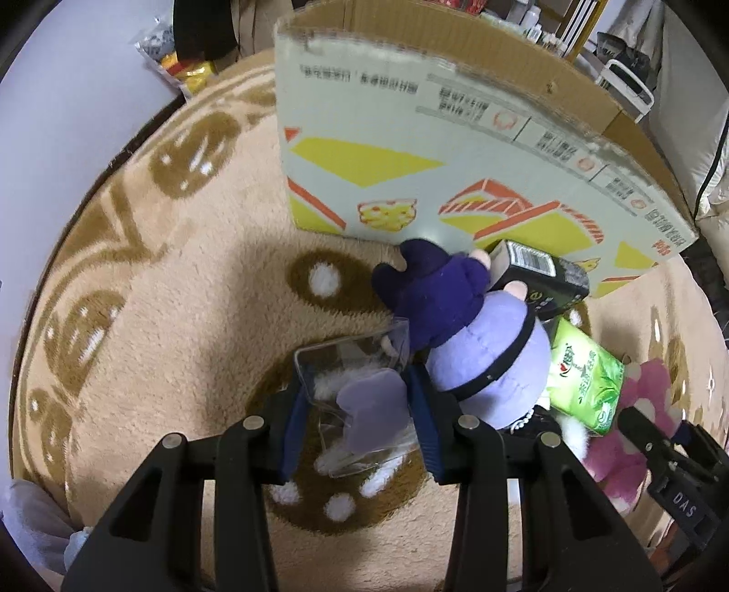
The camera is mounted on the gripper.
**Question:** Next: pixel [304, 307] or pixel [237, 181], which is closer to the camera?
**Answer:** pixel [304, 307]

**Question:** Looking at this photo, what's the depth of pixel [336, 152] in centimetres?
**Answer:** about 9.7 centimeters

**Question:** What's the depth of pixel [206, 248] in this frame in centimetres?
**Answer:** about 15.4 centimeters

